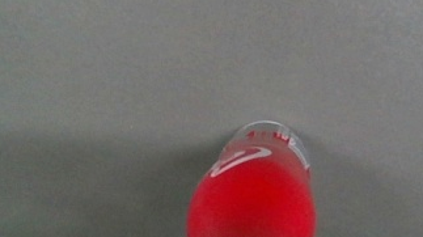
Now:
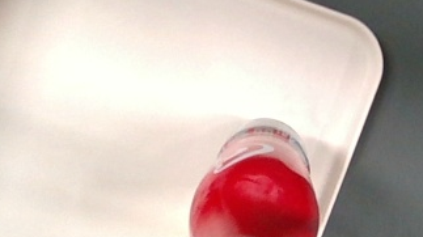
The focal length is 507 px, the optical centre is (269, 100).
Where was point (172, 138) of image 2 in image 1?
out of view
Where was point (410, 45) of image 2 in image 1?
out of view
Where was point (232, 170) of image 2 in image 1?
moved
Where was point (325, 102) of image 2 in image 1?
out of view
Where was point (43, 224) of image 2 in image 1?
out of view
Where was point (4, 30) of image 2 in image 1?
out of view
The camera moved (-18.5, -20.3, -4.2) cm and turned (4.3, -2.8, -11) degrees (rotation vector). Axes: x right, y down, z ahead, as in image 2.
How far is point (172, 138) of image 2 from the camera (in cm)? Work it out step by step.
In image 1: out of view, so can't triangulate
Depth by eye ≈ 36.5 cm
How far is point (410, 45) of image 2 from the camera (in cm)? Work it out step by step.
In image 1: out of view, so can't triangulate
Depth by eye ≈ 35.2 cm
